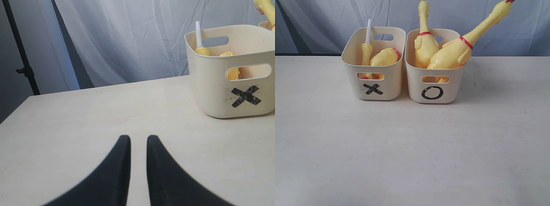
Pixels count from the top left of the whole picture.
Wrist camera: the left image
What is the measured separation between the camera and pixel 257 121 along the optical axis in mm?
436

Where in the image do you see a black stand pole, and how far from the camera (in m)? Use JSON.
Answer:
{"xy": [20, 48], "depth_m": 0.772}

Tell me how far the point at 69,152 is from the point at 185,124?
9.89 inches

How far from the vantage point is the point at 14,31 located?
2.465 ft

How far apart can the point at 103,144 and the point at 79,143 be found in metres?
0.058

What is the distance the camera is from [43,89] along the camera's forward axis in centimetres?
108.3

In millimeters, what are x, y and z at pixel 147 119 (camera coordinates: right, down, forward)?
(26, 62, 505)

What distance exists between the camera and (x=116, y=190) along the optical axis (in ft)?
0.220

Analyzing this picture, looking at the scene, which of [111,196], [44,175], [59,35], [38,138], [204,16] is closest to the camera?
[111,196]

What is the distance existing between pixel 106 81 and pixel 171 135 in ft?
2.099

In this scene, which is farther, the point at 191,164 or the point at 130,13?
the point at 130,13

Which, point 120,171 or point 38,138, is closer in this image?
point 120,171

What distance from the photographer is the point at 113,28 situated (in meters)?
0.829

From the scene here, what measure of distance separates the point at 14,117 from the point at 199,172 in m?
0.540

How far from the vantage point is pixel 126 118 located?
52.1 cm

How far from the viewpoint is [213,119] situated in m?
0.463

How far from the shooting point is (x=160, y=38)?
0.800 meters

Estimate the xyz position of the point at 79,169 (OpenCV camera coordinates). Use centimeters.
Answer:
(-10.6, 14.2, 39.4)
